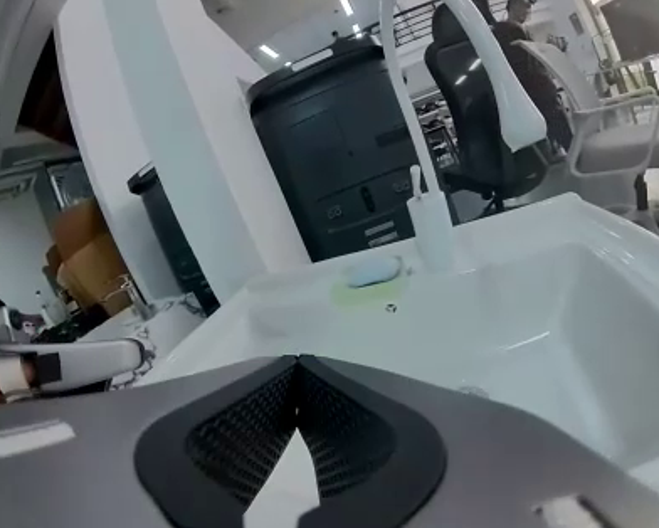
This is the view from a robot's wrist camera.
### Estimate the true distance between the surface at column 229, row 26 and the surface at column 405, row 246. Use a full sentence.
From the surface at column 229, row 26 to the surface at column 405, row 246 it is 6378 mm.

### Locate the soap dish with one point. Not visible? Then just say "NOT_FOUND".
column 372, row 271

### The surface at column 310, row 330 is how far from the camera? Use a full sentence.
Along the camera's viewing axis, the surface at column 310, row 330 is 456 mm out.

